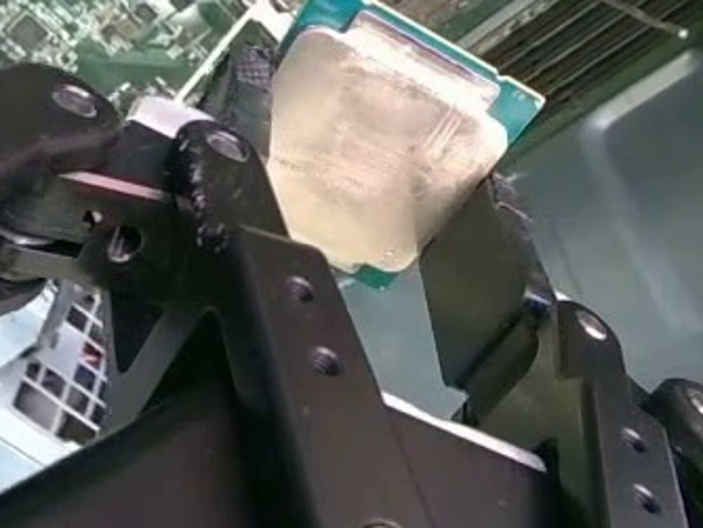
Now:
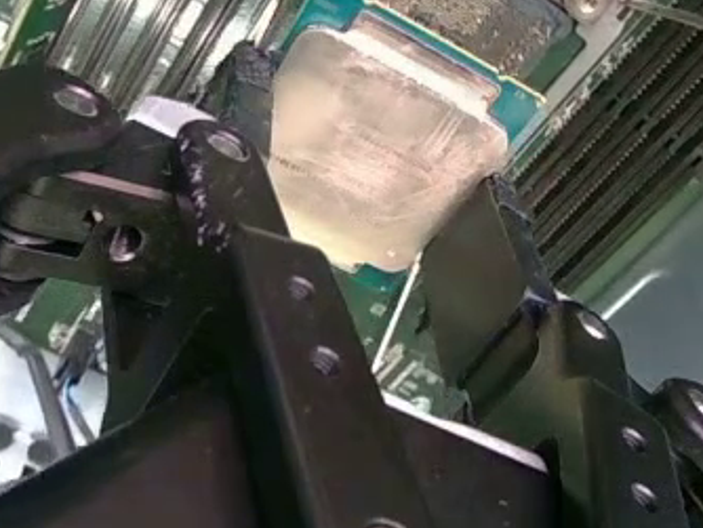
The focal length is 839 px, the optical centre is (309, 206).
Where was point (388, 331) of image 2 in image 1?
hidden
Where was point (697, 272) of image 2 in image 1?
[546, 175]
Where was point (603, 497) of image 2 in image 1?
on the gripper
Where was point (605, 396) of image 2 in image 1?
on the gripper
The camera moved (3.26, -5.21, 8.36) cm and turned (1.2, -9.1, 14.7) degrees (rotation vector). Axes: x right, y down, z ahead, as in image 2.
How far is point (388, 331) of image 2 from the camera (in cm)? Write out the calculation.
Same point in image 1: hidden, so can't triangulate
Depth by eye ≈ 25.6 cm
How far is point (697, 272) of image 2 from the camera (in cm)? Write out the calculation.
Same point in image 1: (546, 175)
Lens distortion: small
Without the rotation = (546, 175) rotated by (-1.2, 9.1, -14.7) degrees = (681, 111)
Shift in y = 111 − 272 = -161 px
Pixels from centre = 111 − 206 = -95 px
Depth = (focal length × move down − pixels from centre × move ahead) ÷ shift = (839 × (-5.21) − (-95) × 8.36) ÷ (-161) = (-4371.19 − (-794.2)) ÷ (-161) = -3576.99 ÷ (-161) = 22.2 cm
